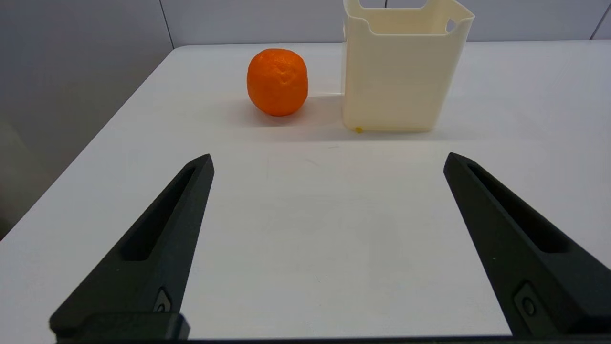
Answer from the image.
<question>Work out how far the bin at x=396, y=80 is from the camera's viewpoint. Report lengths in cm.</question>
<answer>Approx. 31.5 cm.</answer>
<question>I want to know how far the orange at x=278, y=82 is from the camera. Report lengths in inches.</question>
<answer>Approx. 13.4 in.</answer>
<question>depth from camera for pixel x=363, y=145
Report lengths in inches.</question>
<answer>Approx. 13.3 in.</answer>
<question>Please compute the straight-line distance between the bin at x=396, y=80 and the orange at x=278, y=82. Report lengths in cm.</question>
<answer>Approx. 12.7 cm.</answer>
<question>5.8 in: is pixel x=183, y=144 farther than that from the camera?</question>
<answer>Yes.</answer>
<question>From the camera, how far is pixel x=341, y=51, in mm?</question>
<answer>Approx. 553 mm.</answer>
